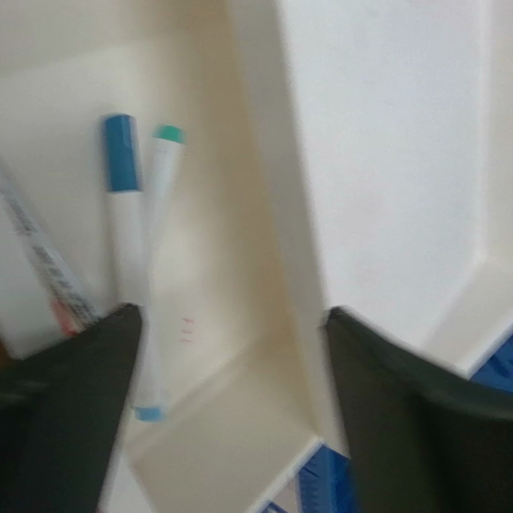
Q1. In the camera image, does the blue-capped marker near x=122, y=215 fail to be on the gripper's right?
A1. Yes

Q2. To centre the teal-capped marker near x=162, y=182 by extending the frame, which side should I extend, right or left?
A2. Left

